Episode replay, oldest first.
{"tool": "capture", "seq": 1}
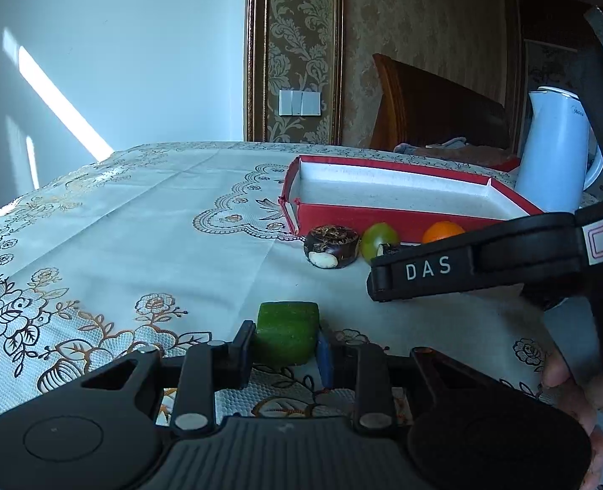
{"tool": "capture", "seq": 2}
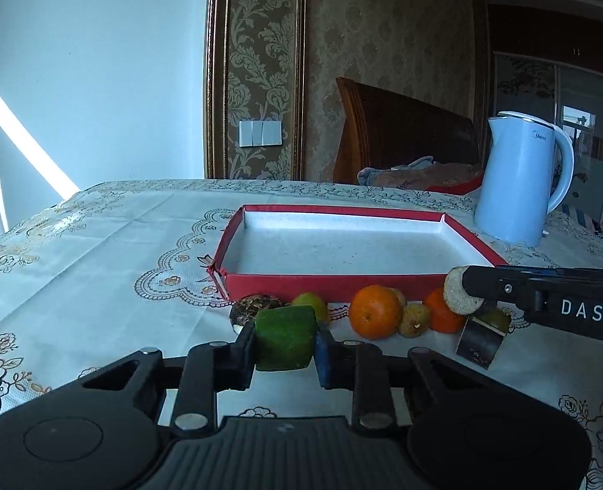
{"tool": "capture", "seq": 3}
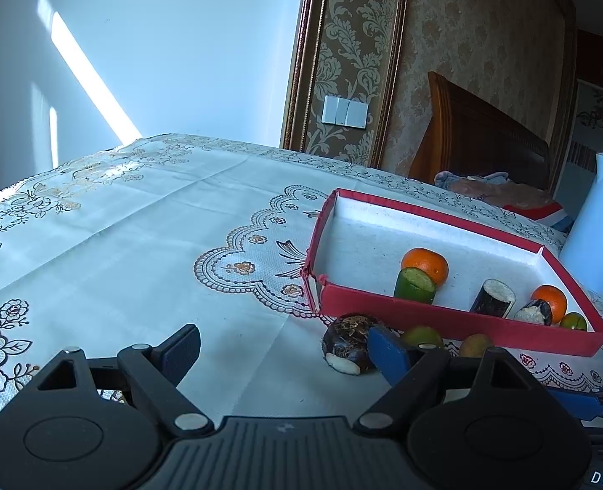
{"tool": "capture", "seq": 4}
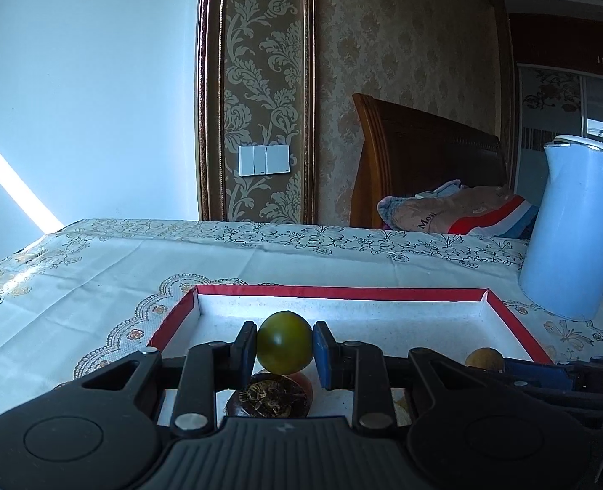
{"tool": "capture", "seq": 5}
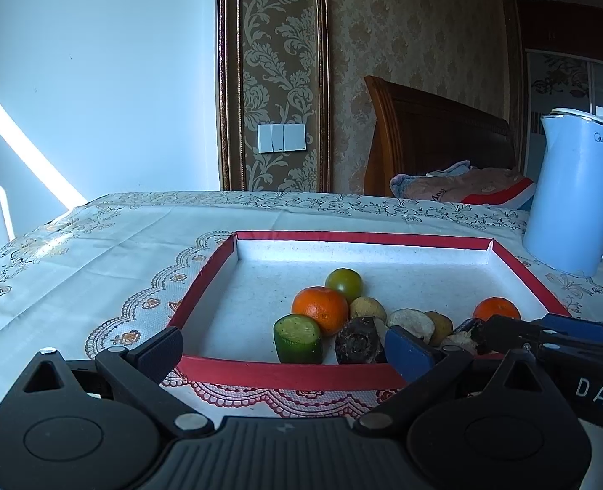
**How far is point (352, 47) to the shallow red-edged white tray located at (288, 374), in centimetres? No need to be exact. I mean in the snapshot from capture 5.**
It's about 127 cm.

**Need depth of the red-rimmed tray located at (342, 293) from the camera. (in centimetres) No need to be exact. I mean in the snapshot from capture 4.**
Roughly 30 cm from the viewpoint.

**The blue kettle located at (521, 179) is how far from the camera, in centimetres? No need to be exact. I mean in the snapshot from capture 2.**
Its depth is about 45 cm.

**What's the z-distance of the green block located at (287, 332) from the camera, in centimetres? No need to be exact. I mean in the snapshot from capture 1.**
Roughly 14 cm from the viewpoint.

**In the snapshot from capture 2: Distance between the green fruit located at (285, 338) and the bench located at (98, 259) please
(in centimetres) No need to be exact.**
roughly 32 cm

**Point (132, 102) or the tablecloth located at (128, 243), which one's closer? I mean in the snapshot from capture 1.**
It's the tablecloth located at (128, 243).

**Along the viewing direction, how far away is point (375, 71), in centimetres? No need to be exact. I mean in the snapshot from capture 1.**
Around 124 cm.

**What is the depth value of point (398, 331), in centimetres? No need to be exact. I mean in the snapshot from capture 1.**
It's about 18 cm away.

